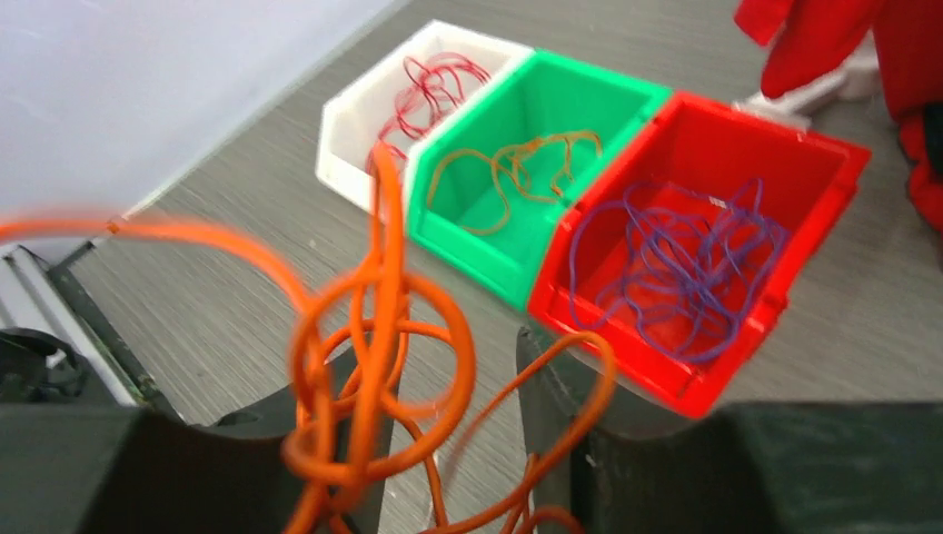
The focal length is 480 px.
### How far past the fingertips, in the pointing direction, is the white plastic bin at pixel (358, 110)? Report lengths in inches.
11.8 in ahead.

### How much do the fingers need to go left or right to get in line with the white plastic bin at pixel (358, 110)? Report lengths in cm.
9.1 cm left or so.

